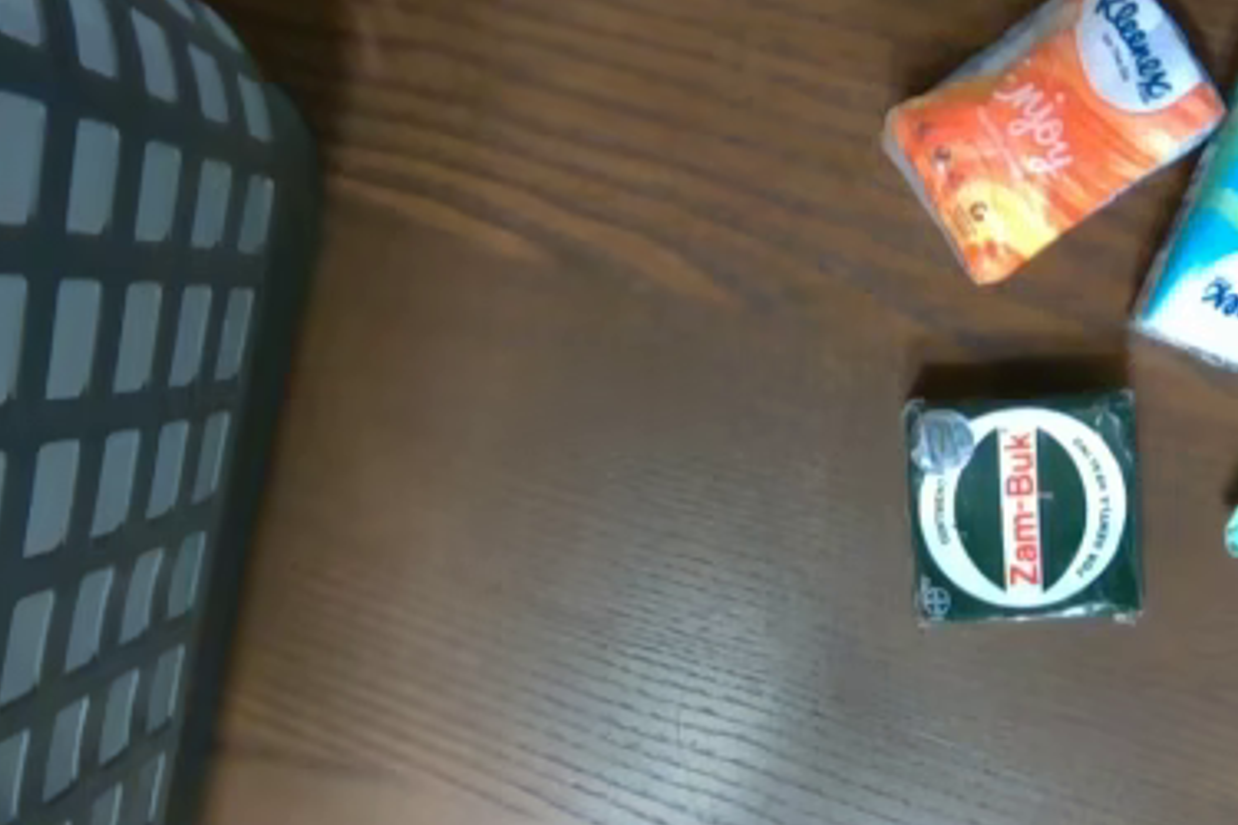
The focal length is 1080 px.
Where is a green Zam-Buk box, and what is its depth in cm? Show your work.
Location: (1025, 466)
Edges: (912, 513), (1136, 505)
Span in the image = sqrt((1136 - 912)**2 + (513 - 505)**2) = 224 px
True span ~ 6.0 cm
Depth = focal length * true span / span in the image = 1080 * 6.0 / 224 = 28.9 cm
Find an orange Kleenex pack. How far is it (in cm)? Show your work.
Location: (1077, 107)
Edges: (924, 202), (1178, 30)
Span in the image = sqrt((1178 - 924)**2 + (202 - 30)**2) = 307 px
True span ~ 7.4 cm
Depth = focal length * true span / span in the image = 1080 * 7.4 / 307 = 26.0 cm
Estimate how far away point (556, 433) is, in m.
0.340
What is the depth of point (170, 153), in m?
0.245
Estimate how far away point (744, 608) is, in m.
0.339
